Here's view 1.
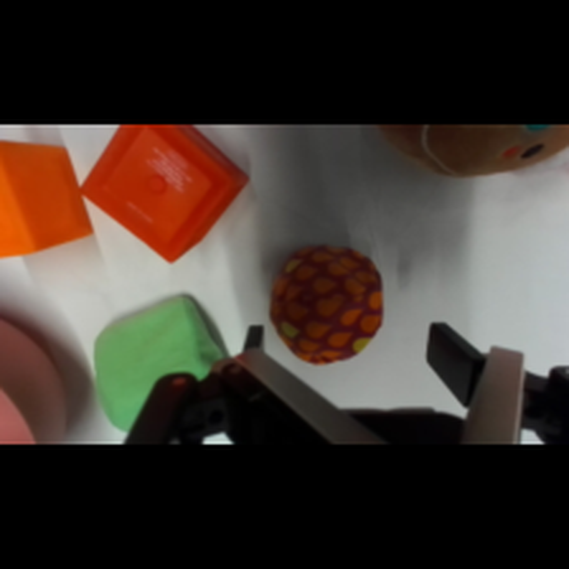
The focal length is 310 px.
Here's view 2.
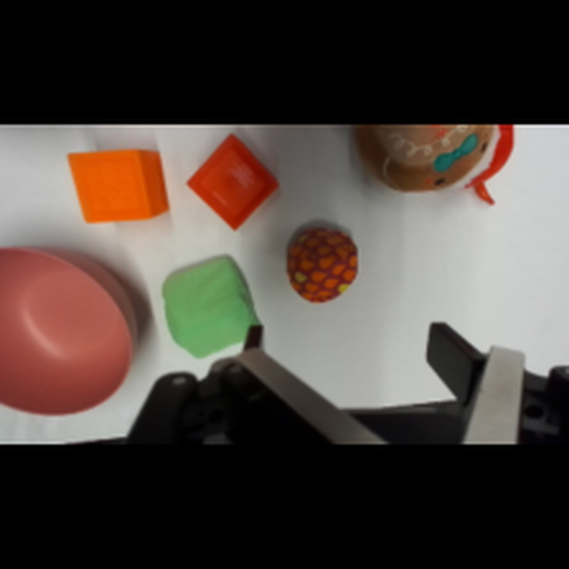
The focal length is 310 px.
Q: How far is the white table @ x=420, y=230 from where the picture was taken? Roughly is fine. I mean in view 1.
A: 197 millimeters
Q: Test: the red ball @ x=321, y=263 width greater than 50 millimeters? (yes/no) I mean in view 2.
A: yes
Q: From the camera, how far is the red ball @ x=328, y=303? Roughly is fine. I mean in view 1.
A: 157 millimeters
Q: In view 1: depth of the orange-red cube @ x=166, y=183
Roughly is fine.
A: 144 millimeters
